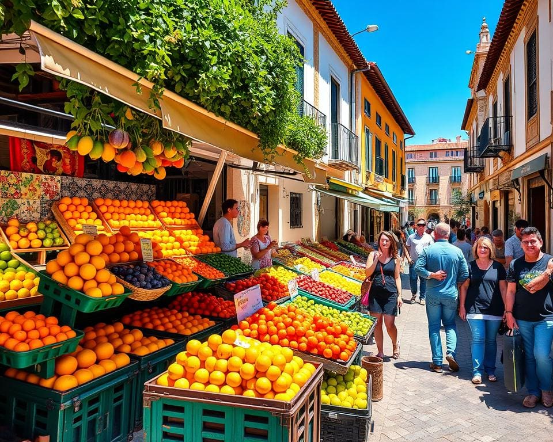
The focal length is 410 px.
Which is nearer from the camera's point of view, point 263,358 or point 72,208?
point 263,358

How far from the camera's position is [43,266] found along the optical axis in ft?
14.5

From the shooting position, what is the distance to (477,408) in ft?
14.7

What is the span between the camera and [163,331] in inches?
169

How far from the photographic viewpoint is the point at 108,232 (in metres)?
5.11

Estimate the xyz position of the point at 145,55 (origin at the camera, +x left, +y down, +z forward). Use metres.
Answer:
(0.85, -1.07, 2.66)

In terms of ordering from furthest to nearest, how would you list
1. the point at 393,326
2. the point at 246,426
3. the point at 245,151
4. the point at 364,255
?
the point at 364,255 → the point at 393,326 → the point at 245,151 → the point at 246,426

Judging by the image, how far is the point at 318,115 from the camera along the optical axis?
11.9 metres

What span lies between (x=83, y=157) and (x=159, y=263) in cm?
209

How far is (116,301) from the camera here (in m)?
3.43

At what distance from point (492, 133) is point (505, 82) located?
2400mm

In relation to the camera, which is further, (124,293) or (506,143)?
(506,143)

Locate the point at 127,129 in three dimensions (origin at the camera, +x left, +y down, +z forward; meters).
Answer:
(1.23, -0.75, 3.38)

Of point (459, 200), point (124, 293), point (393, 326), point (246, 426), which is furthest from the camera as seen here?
point (459, 200)

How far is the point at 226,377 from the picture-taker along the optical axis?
9.03 feet

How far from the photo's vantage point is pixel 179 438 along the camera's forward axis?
262 centimetres

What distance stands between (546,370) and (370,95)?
17267 millimetres

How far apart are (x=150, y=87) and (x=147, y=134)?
75 cm

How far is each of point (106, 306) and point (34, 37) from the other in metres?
2.07

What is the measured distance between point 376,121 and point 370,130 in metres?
1.98

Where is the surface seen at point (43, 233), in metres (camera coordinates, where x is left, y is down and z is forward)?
(2.60, 0.14, 4.58)

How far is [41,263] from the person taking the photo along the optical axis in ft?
14.7
